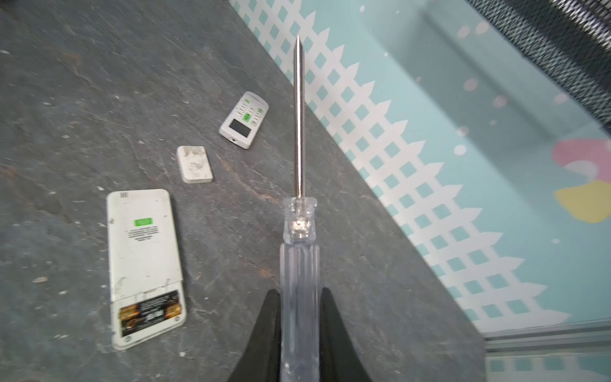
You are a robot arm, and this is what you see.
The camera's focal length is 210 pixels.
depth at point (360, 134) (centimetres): 58
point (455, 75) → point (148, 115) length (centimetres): 56
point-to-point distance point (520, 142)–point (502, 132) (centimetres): 3
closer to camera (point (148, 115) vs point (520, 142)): point (148, 115)
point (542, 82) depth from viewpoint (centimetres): 37
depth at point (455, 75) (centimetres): 44
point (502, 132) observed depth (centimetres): 42
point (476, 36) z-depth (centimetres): 40
